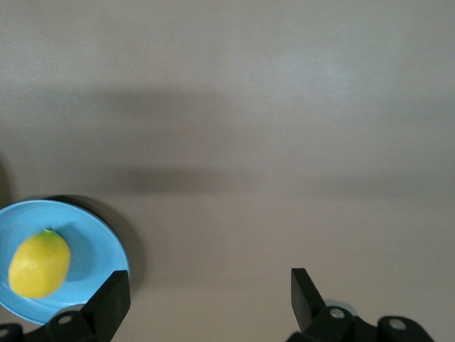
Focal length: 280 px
Project the fingertip-to-blue plate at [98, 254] vector onto the approach axis: how long is it in m? Tell me briefly.
Roughly 0.213 metres ahead of the tips.
Say how far the tool tip is from the lemon. In m, please. Answer in a sentence.
It's 0.278 metres.
Which way must you shift to be aligned with the blue plate: left or right? Tell me briefly.
Left, as far as I can tell.
